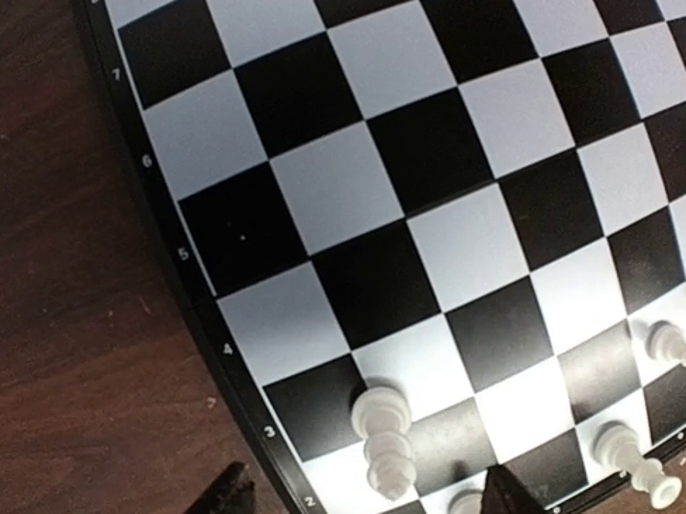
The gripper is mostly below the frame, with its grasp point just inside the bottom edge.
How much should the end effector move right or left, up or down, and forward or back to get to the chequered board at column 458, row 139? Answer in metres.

right by 0.028; up by 0.057; forward by 0.081

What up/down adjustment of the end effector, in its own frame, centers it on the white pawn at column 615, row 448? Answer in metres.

down by 0.045

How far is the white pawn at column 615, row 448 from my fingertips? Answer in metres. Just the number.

0.111

